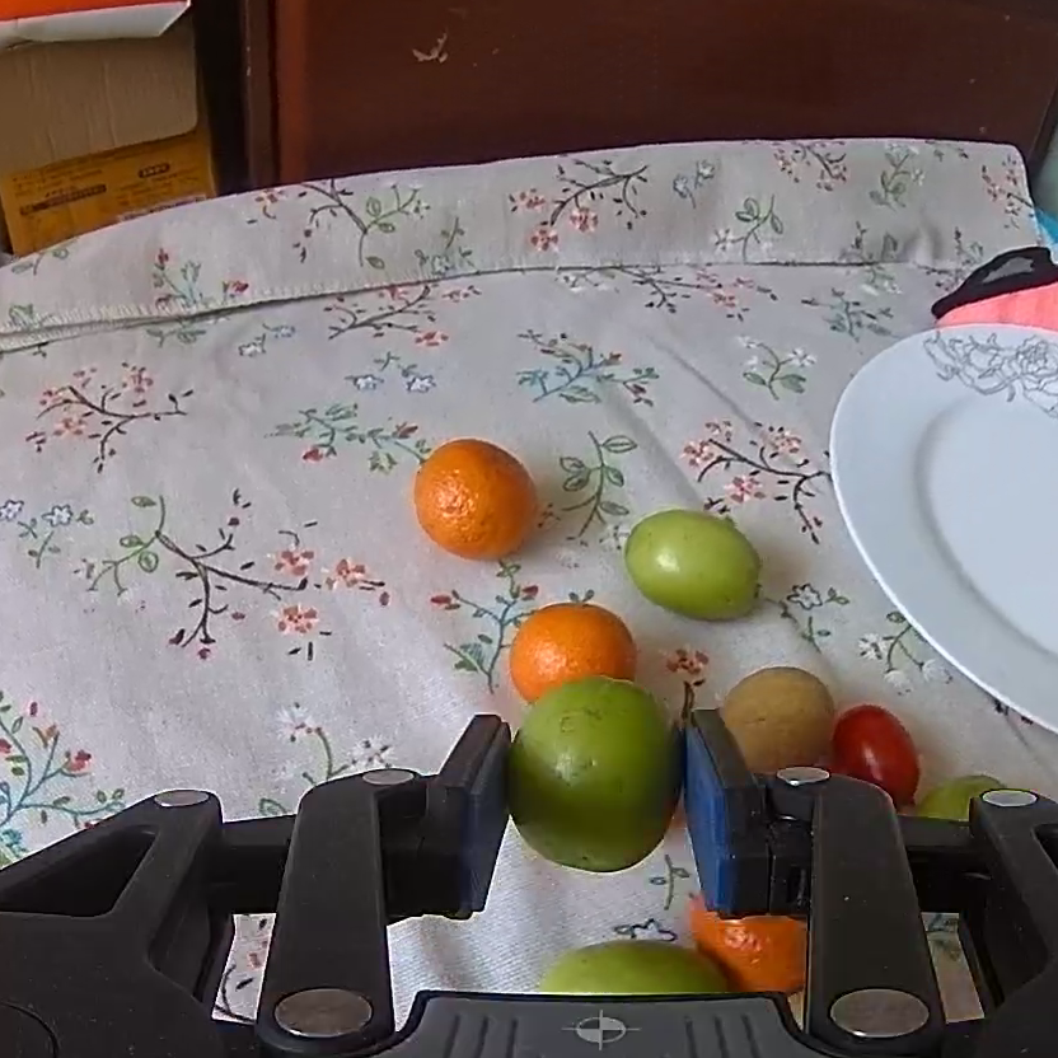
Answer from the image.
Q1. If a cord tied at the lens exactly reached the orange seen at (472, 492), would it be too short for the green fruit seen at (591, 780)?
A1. no

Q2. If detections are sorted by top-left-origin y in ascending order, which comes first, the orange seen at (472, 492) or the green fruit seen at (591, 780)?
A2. the orange

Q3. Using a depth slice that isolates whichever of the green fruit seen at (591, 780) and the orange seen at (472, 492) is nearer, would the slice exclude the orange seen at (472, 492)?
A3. yes

